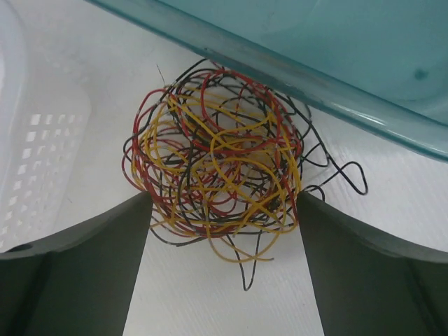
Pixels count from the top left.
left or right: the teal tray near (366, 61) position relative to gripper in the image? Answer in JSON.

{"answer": "right"}

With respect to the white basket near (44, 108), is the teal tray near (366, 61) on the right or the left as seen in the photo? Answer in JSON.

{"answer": "right"}

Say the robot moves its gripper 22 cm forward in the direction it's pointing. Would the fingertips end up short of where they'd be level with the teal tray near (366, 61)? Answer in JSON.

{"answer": false}

